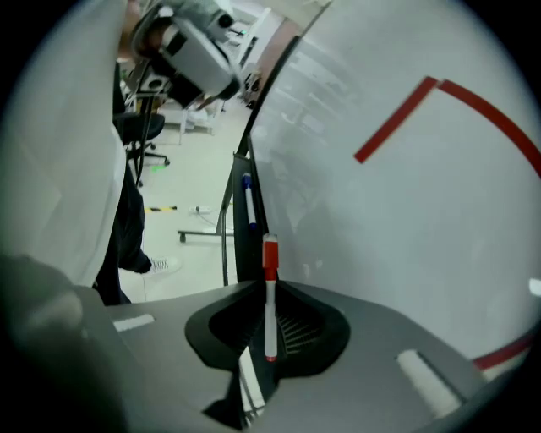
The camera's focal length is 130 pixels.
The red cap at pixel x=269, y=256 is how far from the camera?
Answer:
The red cap at pixel x=269, y=256 sits about 11.2 centimetres away.
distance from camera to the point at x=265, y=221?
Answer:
It's 18.6 centimetres away.
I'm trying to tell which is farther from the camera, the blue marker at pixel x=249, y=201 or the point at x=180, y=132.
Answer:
The point at x=180, y=132, it's more distant.
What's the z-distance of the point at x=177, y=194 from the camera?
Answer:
I'd say 99.3 centimetres.
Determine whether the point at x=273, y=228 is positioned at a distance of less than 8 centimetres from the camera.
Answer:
No.
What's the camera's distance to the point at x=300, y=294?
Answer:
Maybe 7.9 centimetres.
